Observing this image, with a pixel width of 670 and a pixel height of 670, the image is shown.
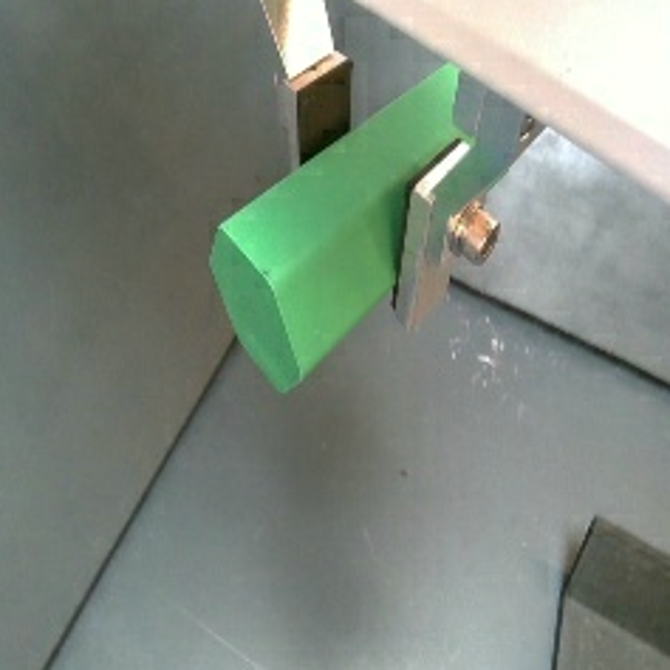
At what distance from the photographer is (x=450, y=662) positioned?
246mm

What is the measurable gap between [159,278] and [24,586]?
0.15 meters

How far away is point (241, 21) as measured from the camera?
345 millimetres

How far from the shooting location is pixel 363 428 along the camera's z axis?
0.31 meters

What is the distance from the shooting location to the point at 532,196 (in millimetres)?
338

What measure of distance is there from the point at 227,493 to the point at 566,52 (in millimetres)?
265

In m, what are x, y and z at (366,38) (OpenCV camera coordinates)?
(0.026, -0.183, 0.361)

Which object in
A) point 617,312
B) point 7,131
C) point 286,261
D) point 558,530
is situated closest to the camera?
point 286,261

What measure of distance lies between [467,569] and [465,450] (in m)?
0.06

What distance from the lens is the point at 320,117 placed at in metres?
0.14

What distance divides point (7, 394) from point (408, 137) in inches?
8.67

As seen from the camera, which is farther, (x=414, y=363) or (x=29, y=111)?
(x=414, y=363)

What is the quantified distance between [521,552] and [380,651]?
0.330 feet

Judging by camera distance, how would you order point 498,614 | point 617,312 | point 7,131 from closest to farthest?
point 7,131 < point 498,614 < point 617,312

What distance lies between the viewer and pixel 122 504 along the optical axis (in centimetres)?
26.3

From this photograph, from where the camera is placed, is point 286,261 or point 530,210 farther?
point 530,210

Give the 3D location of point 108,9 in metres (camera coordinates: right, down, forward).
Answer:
(-0.140, -0.151, 0.273)

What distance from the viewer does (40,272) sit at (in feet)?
0.78

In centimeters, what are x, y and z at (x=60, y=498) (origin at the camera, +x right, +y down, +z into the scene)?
(-15.0, 6.7, 24.0)

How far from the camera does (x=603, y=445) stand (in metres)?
0.31

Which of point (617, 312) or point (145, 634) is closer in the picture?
point (145, 634)

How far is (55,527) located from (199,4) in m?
0.28

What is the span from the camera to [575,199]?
0.33m
